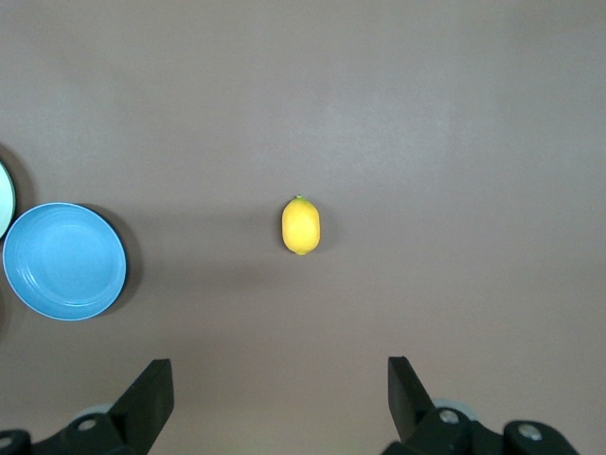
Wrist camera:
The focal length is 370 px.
Tell me how far into the scene the point at column 481, row 212 sits, measured from the camera. Roughly is fine.
Answer: 61 centimeters
Guess how far the point at column 204, row 165 is from the lens. Roughly is fine.
Answer: 59 centimeters
Camera-to-point at column 432, row 356 range? Roughly is fine.
Answer: 65 centimeters
Tell me how far it is between the point at column 111, row 389 and the point at column 229, row 175. Roughly is fine.
Answer: 44 centimeters
How far is the point at column 428, row 325 located from the point at column 204, row 165? Roughly is fine.
Answer: 47 centimeters
For this image, is the camera closer to the point at column 302, row 247 or not, when compared with the point at column 111, row 389? Answer yes or no.
Answer: yes
I need the actual distance from the point at column 481, row 212 to the point at column 302, row 247, not the on-screen one. Roughly is fine.
Answer: 31 centimeters
Quick one: depth of the point at column 229, row 175? Roughly is fine.
Answer: 60 centimeters
